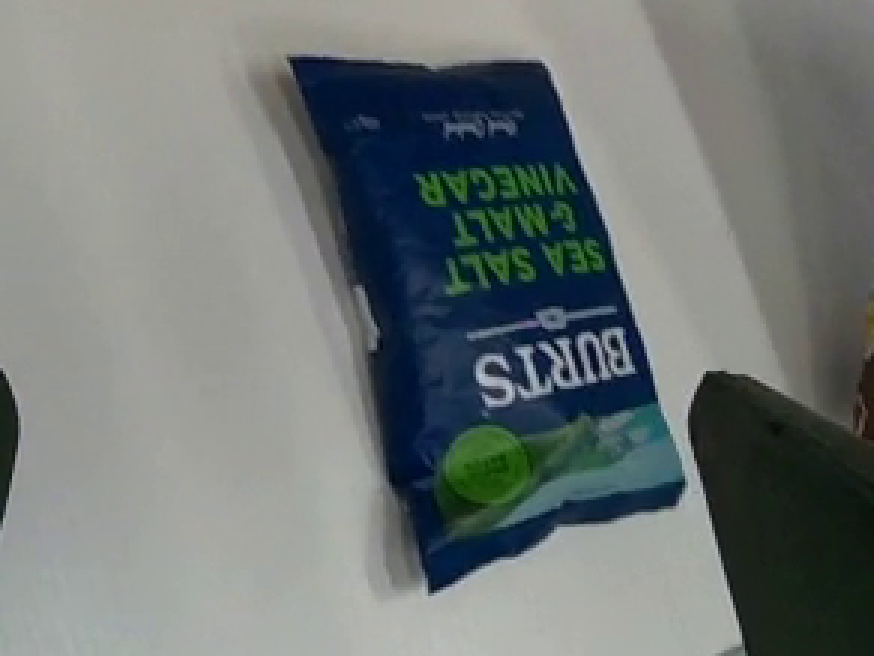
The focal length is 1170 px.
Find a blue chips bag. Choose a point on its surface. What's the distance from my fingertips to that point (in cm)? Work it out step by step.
Where the fingertips would meet: pixel (360, 393), depth ≈ 14.9 cm
Blue chips bag: pixel (522, 411), depth ≈ 41.9 cm
Ahead = object depth − fingertip depth = 41.9 − 14.9 = 27.0 cm
Right of the fingertips ≈ 5.4 cm
Down from the fingertips ≈ 4.2 cm
Straight-line distance = √(ahead² + right² + down²) = √(27.0² + 5.4² + 4.2²) = 27.9 cm
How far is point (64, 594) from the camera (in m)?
0.354
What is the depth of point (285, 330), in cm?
41.9
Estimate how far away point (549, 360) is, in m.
0.428
